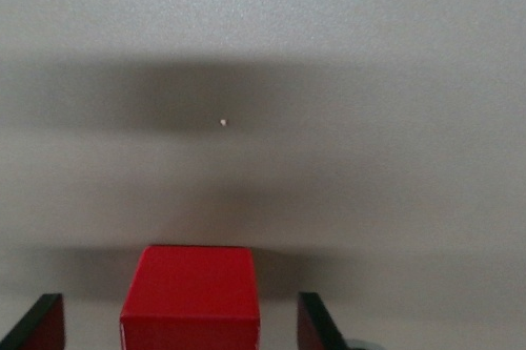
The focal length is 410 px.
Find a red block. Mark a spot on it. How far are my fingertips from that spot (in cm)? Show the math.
Where the fingertips would meet: pixel (180, 303), depth ≈ 16.4 cm
Red block: pixel (189, 313), depth ≈ 14.3 cm
Ahead = object depth - fingertip depth = 14.3 - 16.4 = -2.1 cm
Right of the fingertips ≈ 0.5 cm
Down from the fingertips ≈ -0.5 cm
Total distance = sqrt(ahead^2 + right^2 + down^2) = sqrt((-2.1)^2 + 0.5^2 + (-0.5)^2) = 2.2 cm
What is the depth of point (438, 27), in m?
0.15
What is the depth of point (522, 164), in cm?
16.8
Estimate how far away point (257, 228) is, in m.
0.18
